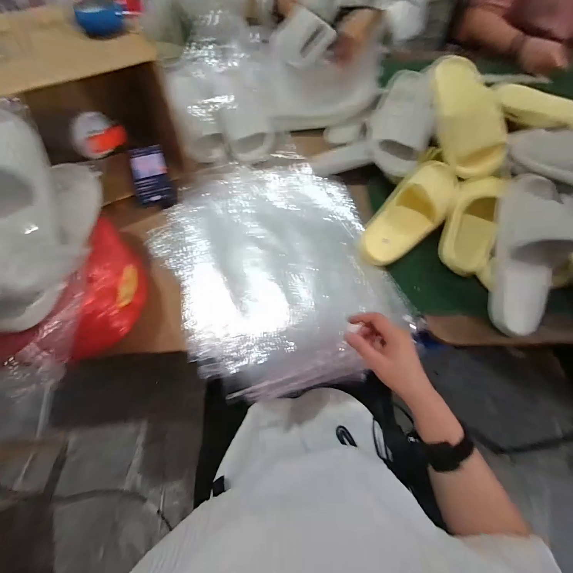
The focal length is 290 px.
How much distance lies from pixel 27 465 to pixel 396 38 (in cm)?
203.6

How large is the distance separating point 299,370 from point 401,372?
167mm

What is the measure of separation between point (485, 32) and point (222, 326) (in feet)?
4.536

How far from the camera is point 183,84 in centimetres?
75.3

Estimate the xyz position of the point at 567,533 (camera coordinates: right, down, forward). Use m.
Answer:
(1.110, 0.974, 1.139)

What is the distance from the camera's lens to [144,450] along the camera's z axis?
41.86 inches

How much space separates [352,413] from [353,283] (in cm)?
23.8

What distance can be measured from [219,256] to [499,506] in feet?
1.798

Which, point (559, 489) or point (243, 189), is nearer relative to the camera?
point (243, 189)

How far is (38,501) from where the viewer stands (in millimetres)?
921

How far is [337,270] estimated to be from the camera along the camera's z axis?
1.820ft

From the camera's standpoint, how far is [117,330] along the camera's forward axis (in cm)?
49.1

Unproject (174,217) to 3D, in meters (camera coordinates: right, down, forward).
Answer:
(-0.238, -0.146, 0.614)

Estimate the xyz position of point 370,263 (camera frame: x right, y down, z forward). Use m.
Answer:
(0.166, -0.046, 0.572)

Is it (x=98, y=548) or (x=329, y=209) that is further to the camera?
(x=98, y=548)

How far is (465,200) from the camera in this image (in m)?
0.567

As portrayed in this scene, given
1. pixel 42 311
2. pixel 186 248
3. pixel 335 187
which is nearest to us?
pixel 42 311

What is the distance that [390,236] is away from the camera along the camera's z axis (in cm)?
56.0

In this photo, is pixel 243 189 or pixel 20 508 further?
pixel 20 508

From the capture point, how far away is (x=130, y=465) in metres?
1.041

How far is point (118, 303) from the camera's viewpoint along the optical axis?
46.3 centimetres

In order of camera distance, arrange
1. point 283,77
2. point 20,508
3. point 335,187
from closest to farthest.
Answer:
point 335,187
point 283,77
point 20,508

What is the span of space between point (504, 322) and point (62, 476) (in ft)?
4.559
